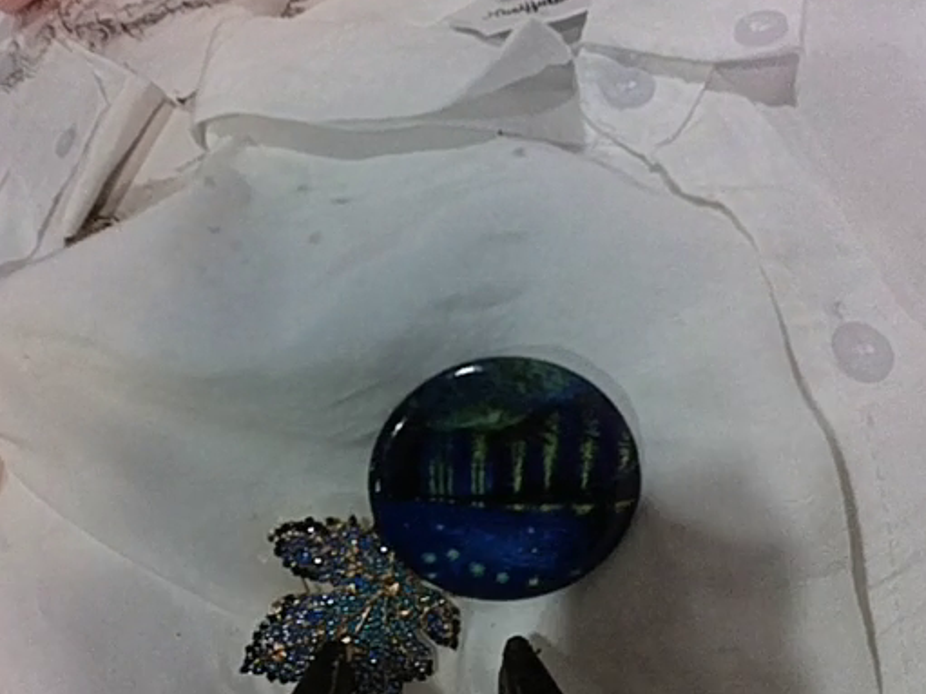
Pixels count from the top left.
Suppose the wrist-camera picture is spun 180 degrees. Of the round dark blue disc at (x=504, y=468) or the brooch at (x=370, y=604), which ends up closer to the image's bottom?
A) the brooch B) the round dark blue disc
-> B)
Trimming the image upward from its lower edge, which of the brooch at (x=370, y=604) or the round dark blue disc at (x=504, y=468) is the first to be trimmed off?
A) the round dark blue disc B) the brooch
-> B)
